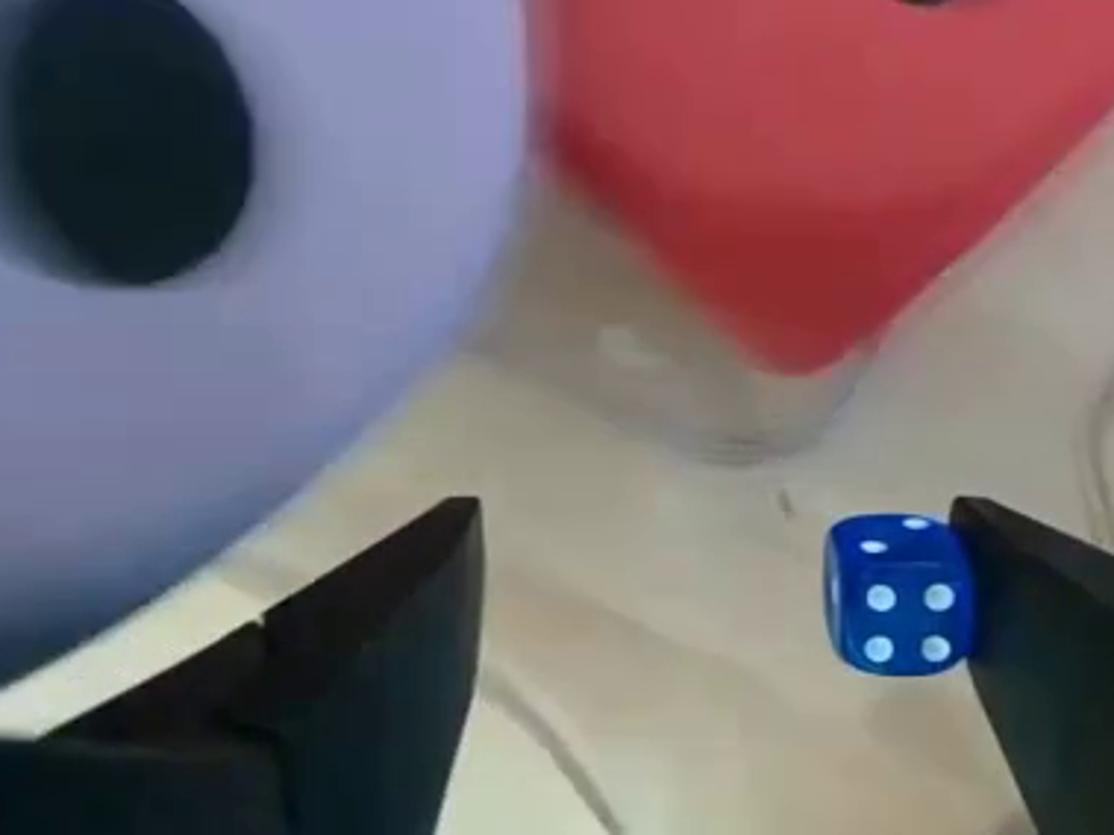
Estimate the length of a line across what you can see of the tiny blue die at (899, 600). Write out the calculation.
Real size ~ 1.6 cm
Endpoints: (899, 515), (899, 674)
Size in pixels = 674 - 515 = 159 px
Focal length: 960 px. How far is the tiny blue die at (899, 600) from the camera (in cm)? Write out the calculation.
Distance from the camera = focal length * real size / size in pixels = 960 * 1.6 / 159 = 9.7 cm
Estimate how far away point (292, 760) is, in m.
0.059
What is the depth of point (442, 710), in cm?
8.9
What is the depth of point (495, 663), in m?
0.212
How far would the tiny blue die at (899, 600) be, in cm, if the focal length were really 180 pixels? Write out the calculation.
Distance from the camera = focal length * real size / size in pixels = 180 * 1.6 / 159 = 1.8 cm
